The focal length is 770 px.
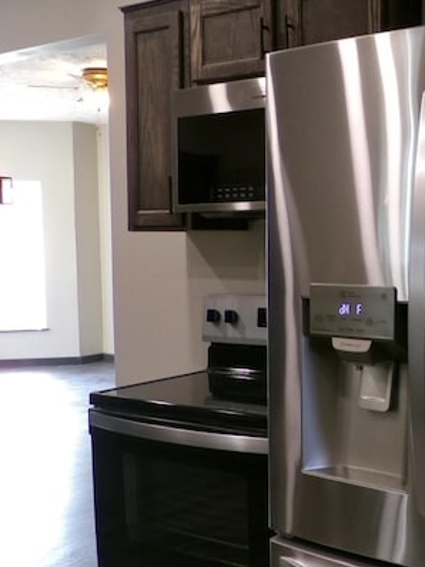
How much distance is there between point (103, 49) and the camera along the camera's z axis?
4840mm

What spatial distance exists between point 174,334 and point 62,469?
2186 millimetres

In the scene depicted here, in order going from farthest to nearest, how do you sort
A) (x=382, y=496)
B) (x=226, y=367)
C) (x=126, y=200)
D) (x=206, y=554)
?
(x=126, y=200) > (x=226, y=367) > (x=206, y=554) > (x=382, y=496)

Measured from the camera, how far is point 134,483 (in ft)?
8.13

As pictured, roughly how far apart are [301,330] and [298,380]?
0.12m

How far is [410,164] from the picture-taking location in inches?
61.5

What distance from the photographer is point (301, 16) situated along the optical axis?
2543 millimetres

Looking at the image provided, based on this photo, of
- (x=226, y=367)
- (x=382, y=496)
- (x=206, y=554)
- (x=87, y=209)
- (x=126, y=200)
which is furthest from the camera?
(x=87, y=209)

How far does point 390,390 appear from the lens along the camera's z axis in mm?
1669

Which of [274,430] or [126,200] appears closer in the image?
[274,430]

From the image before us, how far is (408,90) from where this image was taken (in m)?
1.57

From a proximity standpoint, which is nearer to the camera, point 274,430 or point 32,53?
point 274,430

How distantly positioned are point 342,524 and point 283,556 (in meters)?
0.23

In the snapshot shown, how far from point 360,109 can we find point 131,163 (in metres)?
1.55

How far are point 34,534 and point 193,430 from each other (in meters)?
2.07

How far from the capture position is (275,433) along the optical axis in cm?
185

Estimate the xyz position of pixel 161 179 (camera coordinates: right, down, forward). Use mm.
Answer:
(-183, -385, 2962)

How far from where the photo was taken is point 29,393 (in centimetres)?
775

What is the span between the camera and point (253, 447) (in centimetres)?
214

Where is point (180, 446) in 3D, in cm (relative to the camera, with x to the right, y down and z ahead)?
(-9, 49, 230)

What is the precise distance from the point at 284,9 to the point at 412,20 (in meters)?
0.43

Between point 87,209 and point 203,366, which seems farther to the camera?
point 87,209

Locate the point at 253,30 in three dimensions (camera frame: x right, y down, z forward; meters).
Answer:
(0.14, -0.85, 2.67)
